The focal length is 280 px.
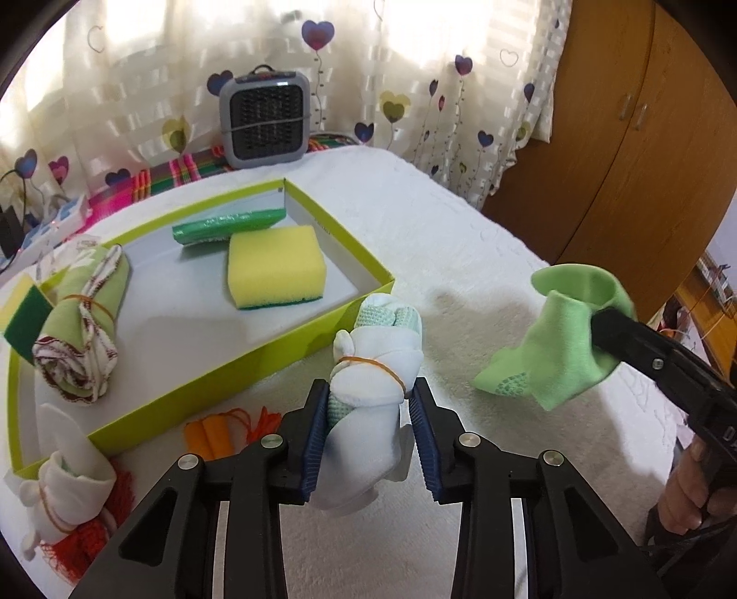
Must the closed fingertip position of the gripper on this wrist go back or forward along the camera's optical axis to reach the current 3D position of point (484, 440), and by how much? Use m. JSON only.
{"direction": "back", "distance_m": 0.056}

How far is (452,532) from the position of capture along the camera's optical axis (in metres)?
0.108

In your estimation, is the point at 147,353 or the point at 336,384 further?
the point at 147,353

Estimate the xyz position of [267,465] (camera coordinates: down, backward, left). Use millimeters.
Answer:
(42, -68, 28)

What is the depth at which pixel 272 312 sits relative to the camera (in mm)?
171

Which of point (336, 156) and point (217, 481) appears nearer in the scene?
point (217, 481)

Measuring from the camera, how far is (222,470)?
6.6cm

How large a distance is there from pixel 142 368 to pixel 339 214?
211 mm

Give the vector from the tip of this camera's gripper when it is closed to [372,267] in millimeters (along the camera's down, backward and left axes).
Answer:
(-63, -43, -3)

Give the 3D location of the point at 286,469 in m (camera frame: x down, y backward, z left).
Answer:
(0.044, -0.070, 0.023)

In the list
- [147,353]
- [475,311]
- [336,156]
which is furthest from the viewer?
[336,156]

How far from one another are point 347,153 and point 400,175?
9.6 centimetres

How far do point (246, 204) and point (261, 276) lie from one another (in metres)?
0.103

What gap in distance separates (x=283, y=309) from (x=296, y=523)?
12.4 cm

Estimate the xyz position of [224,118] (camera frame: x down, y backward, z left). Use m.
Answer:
(-0.240, -0.256, 0.176)

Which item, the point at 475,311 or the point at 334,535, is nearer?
the point at 334,535

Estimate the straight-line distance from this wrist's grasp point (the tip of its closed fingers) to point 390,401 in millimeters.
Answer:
32

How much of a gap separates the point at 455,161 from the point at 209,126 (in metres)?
0.702

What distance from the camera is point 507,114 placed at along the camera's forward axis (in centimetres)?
56.1

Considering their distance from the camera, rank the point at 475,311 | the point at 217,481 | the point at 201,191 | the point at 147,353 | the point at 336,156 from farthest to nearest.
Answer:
the point at 336,156 → the point at 201,191 → the point at 475,311 → the point at 147,353 → the point at 217,481

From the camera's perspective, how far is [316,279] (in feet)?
0.548

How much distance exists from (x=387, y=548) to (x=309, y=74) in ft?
2.000

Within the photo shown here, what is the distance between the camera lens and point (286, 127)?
0.976 ft

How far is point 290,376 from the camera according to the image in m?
0.152

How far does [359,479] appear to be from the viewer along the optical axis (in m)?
0.088

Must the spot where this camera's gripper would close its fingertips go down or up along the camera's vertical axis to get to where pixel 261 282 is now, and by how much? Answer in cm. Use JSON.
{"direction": "up", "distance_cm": 5.2}

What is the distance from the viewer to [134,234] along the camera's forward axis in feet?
0.524
